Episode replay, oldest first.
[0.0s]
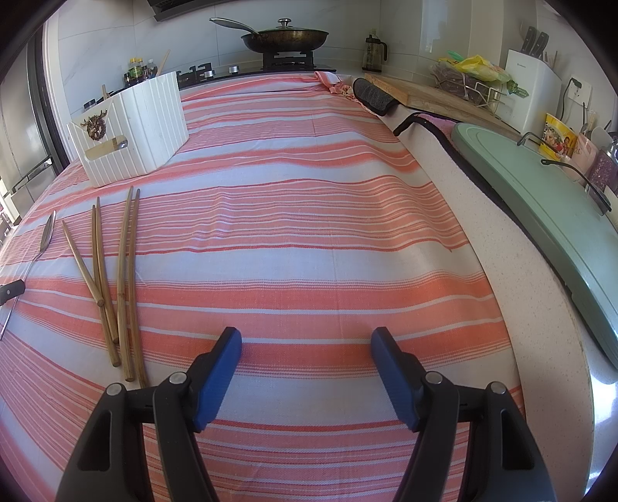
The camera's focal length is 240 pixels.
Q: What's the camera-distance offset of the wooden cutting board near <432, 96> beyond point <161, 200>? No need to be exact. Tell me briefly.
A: Roughly 37 millimetres.
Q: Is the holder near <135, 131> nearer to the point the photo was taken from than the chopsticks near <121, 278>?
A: no
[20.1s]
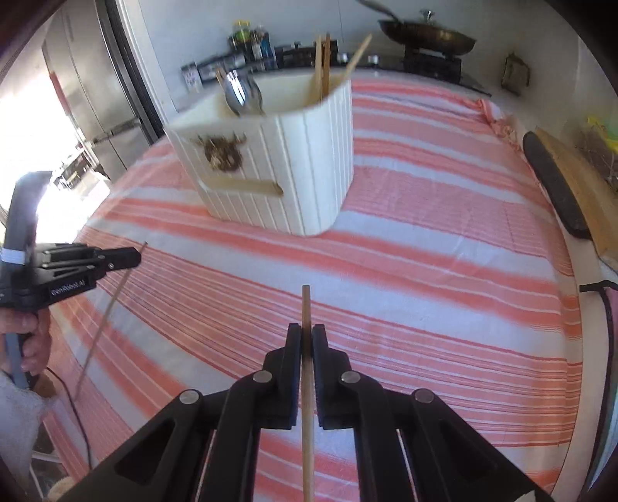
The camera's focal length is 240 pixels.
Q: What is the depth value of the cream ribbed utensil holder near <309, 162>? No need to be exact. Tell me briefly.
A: It's roughly 160 millimetres from the lens.
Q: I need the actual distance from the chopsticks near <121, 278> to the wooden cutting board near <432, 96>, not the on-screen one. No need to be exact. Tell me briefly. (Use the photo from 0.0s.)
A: Estimated: 424 millimetres.
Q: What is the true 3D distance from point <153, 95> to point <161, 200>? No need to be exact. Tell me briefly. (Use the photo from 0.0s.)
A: Somewhere around 152 millimetres.
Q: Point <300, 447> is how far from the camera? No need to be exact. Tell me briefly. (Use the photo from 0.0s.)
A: Somewhere near 84 millimetres.
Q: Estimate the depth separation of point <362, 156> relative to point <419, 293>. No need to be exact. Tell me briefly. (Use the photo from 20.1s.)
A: Point <362, 156> is farther by 107 millimetres.
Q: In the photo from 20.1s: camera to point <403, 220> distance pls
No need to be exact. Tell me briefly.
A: I'd say 223 millimetres.
